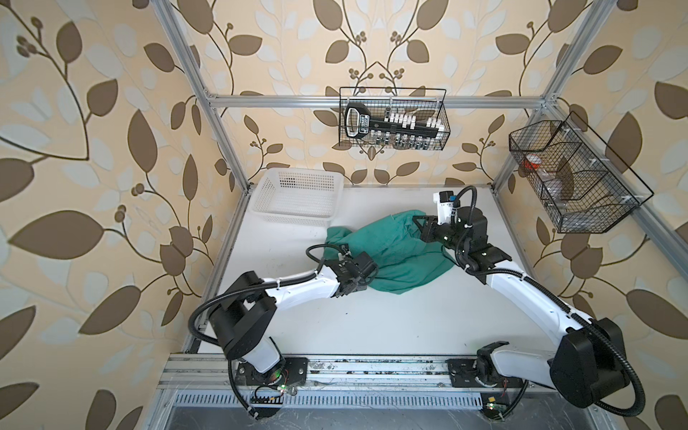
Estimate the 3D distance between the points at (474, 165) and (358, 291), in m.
0.786
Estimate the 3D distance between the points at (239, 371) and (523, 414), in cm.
77.7
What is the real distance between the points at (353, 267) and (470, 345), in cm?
46.0
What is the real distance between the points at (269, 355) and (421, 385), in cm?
44.1
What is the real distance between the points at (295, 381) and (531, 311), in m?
0.623
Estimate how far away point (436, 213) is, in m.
0.723
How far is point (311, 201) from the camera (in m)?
1.166
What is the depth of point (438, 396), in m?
0.723
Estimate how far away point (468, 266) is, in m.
0.610
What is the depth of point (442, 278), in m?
0.937
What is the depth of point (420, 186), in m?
1.241
